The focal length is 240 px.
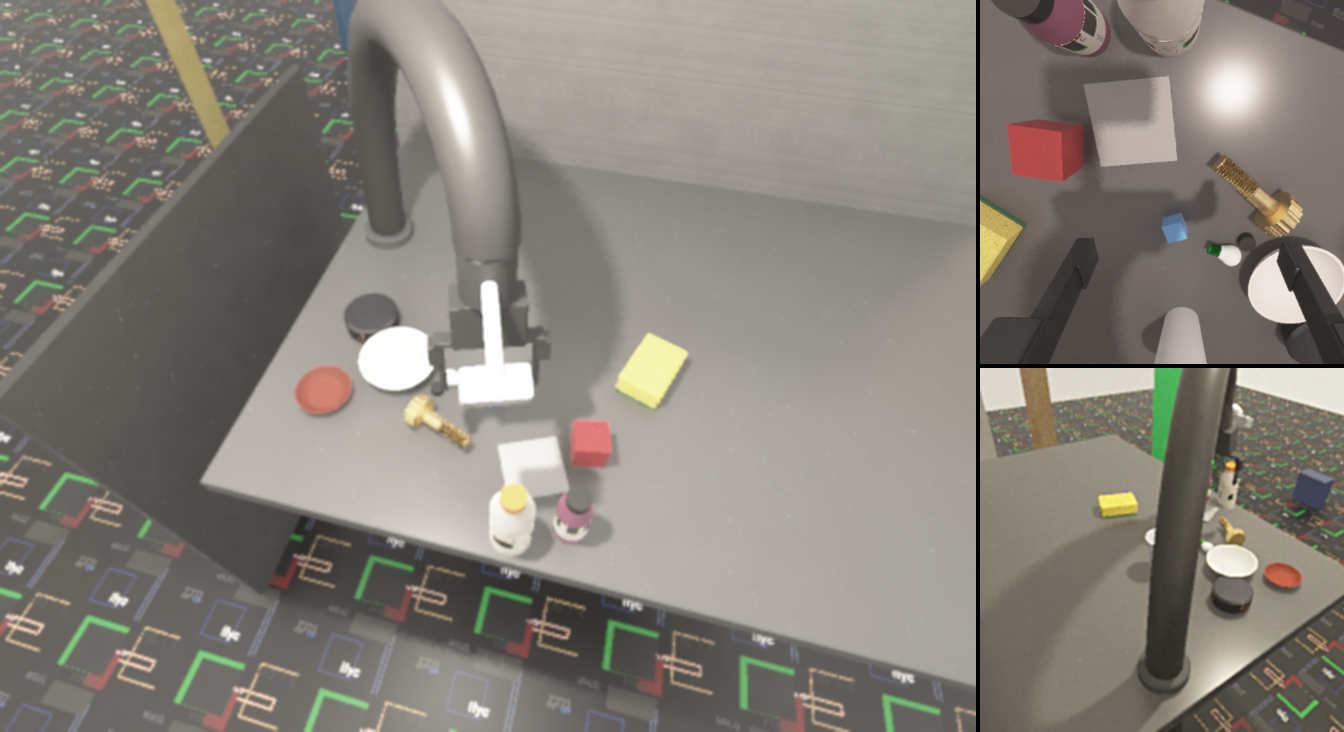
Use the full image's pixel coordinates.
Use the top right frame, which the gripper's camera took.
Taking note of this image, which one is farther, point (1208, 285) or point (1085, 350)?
point (1085, 350)

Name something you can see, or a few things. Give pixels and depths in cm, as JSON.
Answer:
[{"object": "tile", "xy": [1133, 121], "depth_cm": 24.4}, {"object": "bowl", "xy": [1276, 293], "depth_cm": 30.0}, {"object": "bulb", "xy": [1225, 253], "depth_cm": 27.2}, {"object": "bolt", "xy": [1273, 210], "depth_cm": 23.3}, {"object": "cube", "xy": [1174, 227], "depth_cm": 26.4}, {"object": "bottle", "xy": [1063, 23], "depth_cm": 15.8}]

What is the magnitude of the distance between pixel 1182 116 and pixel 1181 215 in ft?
0.361

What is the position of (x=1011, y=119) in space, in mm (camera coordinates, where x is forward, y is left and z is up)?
(265, 153, 64)

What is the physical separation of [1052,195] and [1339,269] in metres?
0.339

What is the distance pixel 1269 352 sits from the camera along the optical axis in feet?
1.134

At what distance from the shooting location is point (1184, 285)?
318mm

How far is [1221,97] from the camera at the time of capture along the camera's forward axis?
9.19 inches

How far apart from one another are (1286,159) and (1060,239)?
281 millimetres

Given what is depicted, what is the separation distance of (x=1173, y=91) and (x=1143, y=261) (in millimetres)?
208

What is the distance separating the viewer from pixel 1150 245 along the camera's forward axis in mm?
301

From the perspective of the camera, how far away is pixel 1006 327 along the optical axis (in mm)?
88

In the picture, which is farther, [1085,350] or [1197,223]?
[1085,350]

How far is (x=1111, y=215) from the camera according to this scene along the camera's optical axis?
0.958 ft

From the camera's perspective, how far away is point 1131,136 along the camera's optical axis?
0.249 meters

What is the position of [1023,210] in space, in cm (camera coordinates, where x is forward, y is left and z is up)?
(30.1, 16.2, -3.4)

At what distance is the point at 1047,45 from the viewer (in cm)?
23.6
